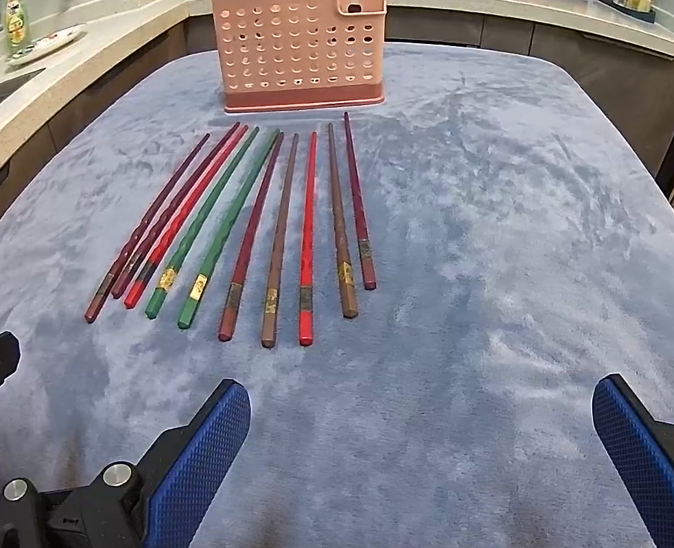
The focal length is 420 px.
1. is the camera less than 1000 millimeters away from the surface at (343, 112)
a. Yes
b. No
a
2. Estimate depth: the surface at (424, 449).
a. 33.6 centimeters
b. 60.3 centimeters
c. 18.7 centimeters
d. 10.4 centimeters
c
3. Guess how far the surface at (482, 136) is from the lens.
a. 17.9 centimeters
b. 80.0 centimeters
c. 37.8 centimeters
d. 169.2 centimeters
c
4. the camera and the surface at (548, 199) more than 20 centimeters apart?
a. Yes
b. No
a
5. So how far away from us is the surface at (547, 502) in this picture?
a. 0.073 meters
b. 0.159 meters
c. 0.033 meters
b
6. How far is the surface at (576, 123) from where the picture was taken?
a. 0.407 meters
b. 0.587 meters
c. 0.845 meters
a
